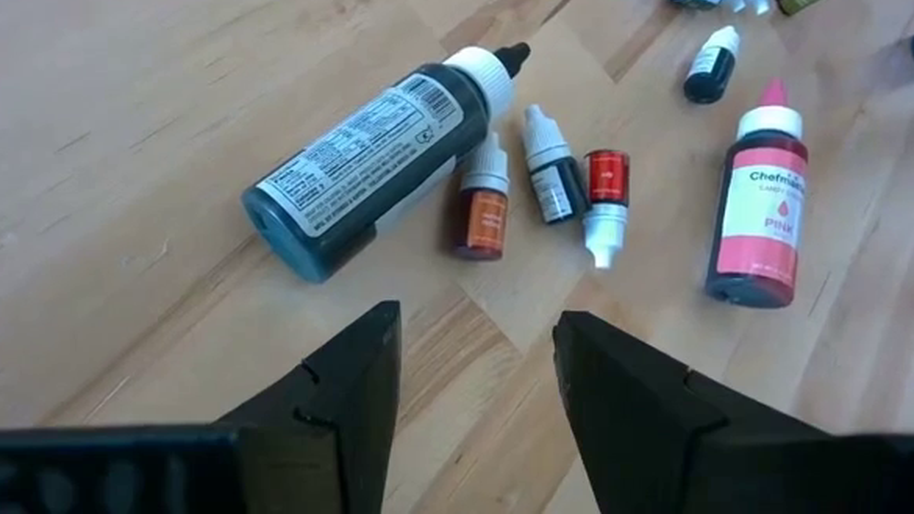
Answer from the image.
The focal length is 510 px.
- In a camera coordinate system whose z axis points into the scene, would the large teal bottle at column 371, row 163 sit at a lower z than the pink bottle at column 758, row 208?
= yes
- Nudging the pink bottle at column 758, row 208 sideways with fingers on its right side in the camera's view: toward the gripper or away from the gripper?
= toward the gripper
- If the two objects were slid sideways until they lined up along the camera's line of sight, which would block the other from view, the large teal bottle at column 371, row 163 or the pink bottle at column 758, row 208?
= the large teal bottle
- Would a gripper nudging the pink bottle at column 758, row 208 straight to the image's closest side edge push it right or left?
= right
